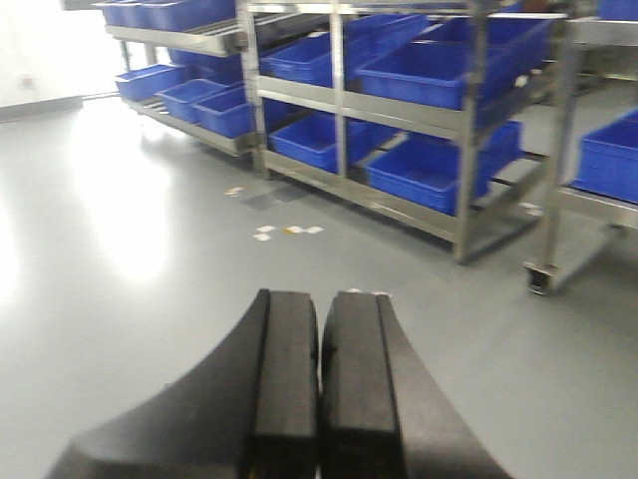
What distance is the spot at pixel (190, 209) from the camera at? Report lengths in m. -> Approx. 2.4 m.
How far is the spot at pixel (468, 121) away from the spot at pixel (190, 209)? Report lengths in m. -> Approx. 1.4 m.
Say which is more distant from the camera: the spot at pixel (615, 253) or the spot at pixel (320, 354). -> The spot at pixel (615, 253).
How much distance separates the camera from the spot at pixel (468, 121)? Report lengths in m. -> Approx. 1.6 m.
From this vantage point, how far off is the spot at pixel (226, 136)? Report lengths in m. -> Approx. 2.8 m.
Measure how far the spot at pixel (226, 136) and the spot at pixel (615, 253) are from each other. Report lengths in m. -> Approx. 2.0 m.
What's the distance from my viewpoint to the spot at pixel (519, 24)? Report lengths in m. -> Approx. 2.0 m.
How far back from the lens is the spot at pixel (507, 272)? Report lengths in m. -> Approx. 1.8 m.
